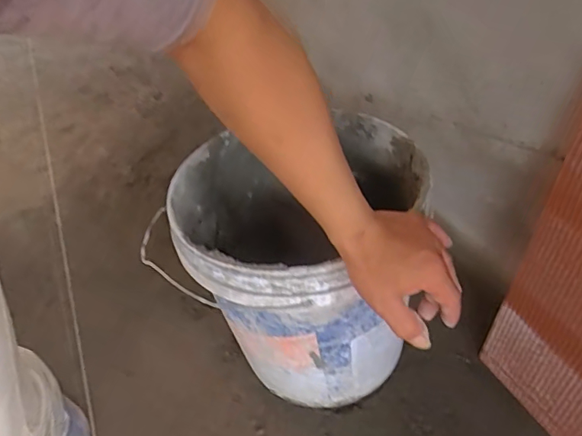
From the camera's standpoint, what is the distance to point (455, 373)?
0.70 meters

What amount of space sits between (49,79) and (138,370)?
1386 mm

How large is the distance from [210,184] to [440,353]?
44.3 centimetres

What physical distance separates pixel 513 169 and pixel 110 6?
21.53 inches

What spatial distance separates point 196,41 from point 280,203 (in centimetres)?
42.6

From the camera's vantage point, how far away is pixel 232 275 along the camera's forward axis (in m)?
0.48

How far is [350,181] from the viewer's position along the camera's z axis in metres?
0.40

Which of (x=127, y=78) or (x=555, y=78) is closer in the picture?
(x=555, y=78)

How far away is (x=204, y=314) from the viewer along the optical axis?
867 millimetres

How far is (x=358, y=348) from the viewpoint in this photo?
578mm

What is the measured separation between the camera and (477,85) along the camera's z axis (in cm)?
64.2

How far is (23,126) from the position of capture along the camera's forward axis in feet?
4.94

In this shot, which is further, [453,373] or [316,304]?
[453,373]

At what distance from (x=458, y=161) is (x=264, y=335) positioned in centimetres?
41.1

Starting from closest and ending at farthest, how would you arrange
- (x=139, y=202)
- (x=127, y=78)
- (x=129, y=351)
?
(x=129, y=351)
(x=139, y=202)
(x=127, y=78)

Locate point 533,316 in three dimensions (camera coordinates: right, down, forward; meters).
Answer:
(0.318, 0.129, 0.586)

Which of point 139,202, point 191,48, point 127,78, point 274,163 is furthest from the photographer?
point 127,78

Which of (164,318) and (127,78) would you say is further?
(127,78)

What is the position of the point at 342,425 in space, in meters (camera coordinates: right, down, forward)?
(0.076, 0.301, 0.668)

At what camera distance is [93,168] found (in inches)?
52.01

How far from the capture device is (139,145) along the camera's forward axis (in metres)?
1.36

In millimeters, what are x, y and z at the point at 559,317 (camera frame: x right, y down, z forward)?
(331, 123, 550)

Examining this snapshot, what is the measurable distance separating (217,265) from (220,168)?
0.728 ft
